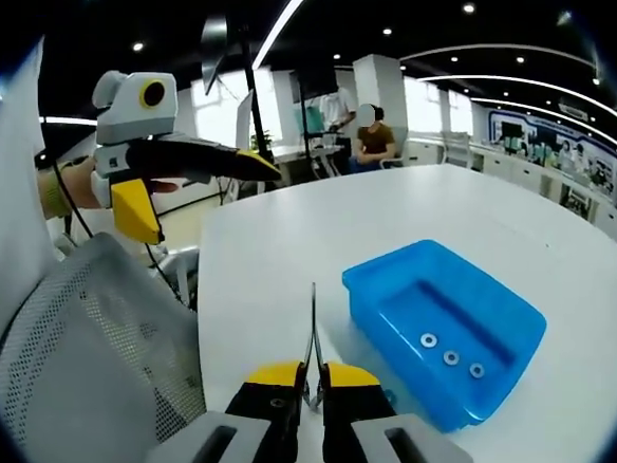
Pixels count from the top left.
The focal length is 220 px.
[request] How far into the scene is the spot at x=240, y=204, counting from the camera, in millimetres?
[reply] That's 645 mm.
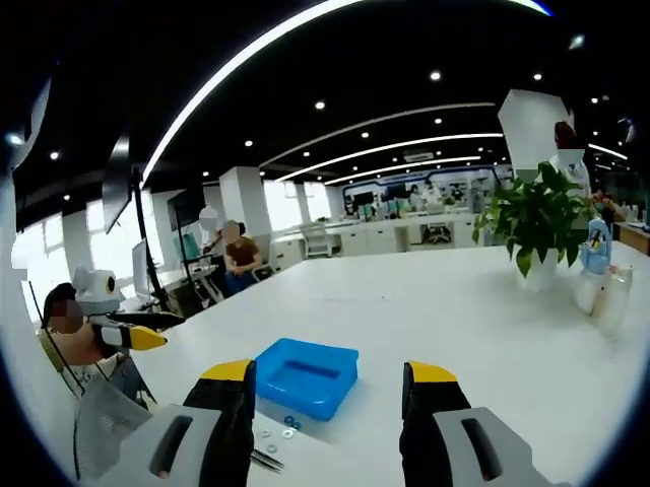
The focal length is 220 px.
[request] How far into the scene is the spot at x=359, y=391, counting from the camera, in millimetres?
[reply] That's 289 mm.
